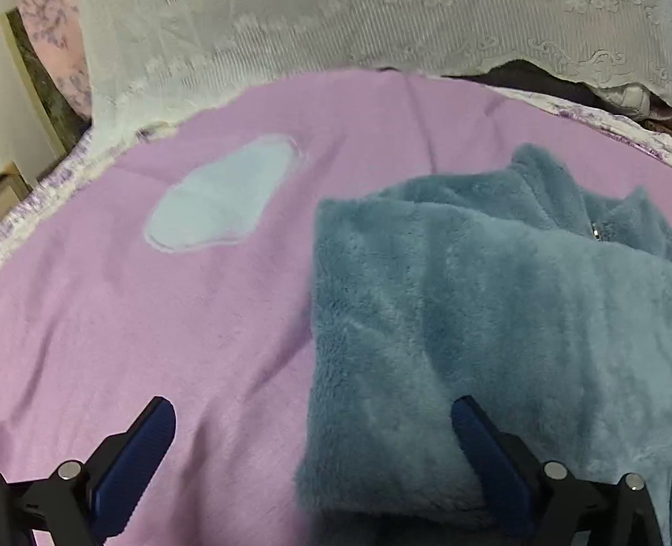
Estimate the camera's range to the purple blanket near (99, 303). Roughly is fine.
About 20 centimeters

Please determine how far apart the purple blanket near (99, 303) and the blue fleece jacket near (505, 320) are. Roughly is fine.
About 25 centimeters

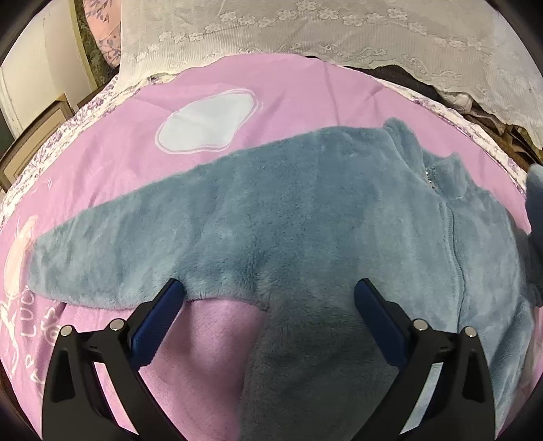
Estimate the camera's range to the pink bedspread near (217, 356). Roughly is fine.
About 10 centimeters

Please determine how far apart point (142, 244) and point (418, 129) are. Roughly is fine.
About 39 centimeters

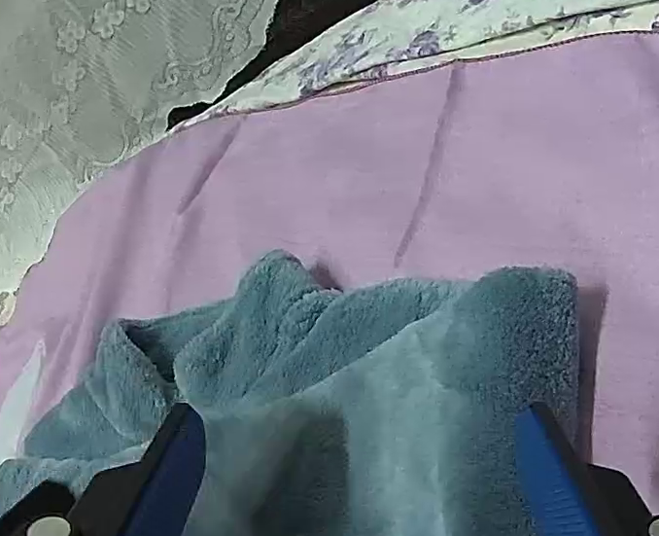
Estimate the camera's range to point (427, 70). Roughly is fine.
About 33 centimeters

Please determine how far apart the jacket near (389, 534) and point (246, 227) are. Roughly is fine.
About 26 centimeters

